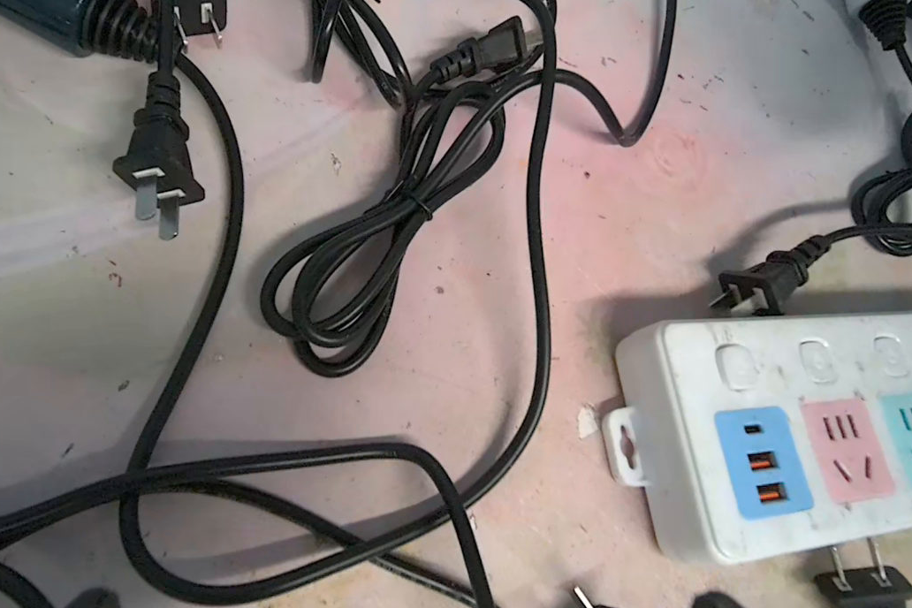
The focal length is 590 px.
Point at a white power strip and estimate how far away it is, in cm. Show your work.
Position in the image: (794, 434)
Opposite edges: (895, 314), (907, 527)
Size in pixels = √((907 - 895)² + (527 - 314)²) = 213 px
True size ≈ 7.9 cm
Depth = focal length × true size / size in pixels = 590 × 7.9 / 213 = 21.9 cm
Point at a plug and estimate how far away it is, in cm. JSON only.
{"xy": [153, 169], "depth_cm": 18.0}
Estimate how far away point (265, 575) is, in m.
0.177
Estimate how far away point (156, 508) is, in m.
0.175
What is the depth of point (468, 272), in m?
0.231
